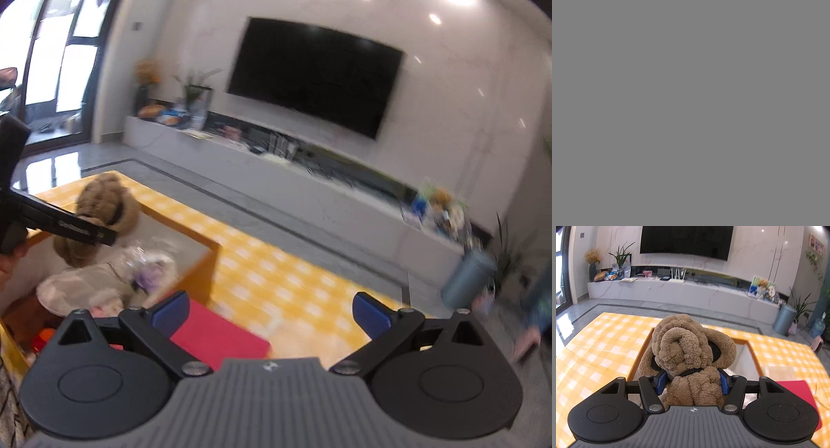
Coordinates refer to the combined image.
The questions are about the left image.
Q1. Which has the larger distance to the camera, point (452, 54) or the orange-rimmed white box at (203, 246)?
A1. Point (452, 54)

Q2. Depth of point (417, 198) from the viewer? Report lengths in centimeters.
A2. 158.5 centimeters

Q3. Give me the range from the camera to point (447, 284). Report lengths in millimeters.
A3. 1404 millimeters

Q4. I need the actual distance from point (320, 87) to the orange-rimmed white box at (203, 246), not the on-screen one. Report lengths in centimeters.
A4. 154.3 centimeters

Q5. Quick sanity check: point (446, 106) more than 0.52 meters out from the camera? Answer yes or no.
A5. Yes

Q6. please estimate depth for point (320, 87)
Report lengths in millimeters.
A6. 1481 millimeters

